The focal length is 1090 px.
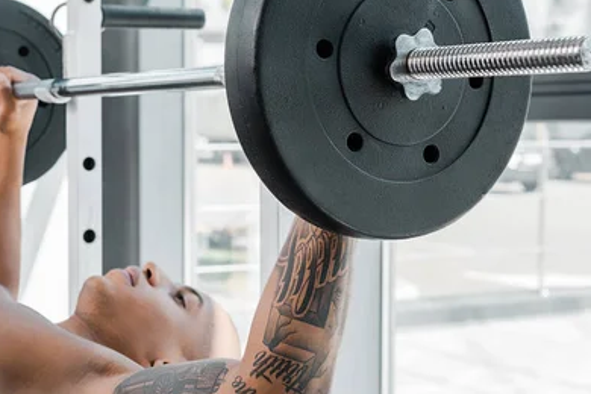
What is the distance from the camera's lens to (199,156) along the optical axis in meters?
2.87

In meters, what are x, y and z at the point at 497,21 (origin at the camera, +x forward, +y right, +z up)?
(1.08, 0.20, 0.17)

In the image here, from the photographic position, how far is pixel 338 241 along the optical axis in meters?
1.12

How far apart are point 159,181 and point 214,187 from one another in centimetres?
20

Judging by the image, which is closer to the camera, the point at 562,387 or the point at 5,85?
the point at 5,85

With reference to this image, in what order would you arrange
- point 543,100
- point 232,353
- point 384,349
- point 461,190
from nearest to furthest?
point 461,190 < point 232,353 < point 543,100 < point 384,349

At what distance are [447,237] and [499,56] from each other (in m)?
1.75

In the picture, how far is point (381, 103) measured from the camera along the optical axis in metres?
1.02

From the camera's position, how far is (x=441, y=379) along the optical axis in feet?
9.07

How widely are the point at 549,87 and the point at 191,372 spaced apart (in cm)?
108

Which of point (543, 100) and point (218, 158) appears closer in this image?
point (543, 100)

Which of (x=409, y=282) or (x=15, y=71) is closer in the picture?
(x=15, y=71)

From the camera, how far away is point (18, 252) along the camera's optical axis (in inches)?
78.1

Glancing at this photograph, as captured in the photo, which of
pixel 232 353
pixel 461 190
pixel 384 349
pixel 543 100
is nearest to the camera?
pixel 461 190

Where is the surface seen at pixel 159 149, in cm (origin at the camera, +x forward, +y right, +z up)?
(275, -34, 12)

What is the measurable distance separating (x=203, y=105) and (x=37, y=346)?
59.6 inches

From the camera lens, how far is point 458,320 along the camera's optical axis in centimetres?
276

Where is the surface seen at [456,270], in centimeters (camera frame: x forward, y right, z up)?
(270, 40, -18)

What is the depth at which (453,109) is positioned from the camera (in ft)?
3.49

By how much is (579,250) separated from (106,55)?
1237 millimetres

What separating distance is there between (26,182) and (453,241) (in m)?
1.04

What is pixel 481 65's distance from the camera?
3.17ft

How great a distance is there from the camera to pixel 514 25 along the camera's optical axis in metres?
1.10
